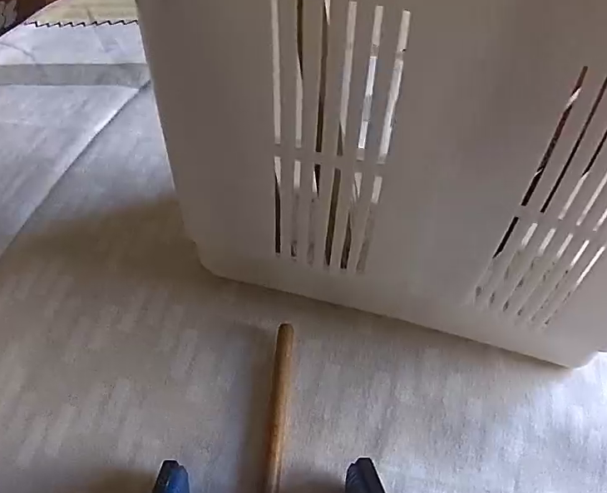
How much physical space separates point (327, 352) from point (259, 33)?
0.296 ft

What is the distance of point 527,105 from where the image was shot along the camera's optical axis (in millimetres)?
84

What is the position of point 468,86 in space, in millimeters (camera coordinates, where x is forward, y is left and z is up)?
(85, -29, 29)

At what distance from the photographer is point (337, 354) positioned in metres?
0.144

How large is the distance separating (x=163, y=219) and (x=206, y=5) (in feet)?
0.332

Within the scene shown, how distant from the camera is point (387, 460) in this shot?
0.124m

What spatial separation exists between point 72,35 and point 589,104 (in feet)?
0.977

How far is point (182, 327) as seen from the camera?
5.81 inches

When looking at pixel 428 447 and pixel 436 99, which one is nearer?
pixel 436 99

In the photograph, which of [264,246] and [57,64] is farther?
[57,64]

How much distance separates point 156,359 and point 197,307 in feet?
0.068

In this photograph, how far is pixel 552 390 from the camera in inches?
5.48

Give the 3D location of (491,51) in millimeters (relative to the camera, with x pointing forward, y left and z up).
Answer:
(78, -31, 34)

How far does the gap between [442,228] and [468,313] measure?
1.33 inches

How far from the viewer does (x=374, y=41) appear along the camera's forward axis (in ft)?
0.276

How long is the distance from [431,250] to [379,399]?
44 mm

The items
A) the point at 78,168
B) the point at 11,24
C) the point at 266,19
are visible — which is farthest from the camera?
the point at 11,24

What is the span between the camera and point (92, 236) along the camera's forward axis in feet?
0.560

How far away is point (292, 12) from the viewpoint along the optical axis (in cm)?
8.4

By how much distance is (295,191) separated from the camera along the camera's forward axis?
0.400 feet

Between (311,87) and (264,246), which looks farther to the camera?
(264,246)

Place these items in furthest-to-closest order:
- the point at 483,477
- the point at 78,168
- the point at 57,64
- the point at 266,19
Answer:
the point at 57,64 > the point at 78,168 > the point at 483,477 > the point at 266,19

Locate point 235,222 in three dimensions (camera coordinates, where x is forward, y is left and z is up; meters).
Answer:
(0.135, 0.018, 0.007)
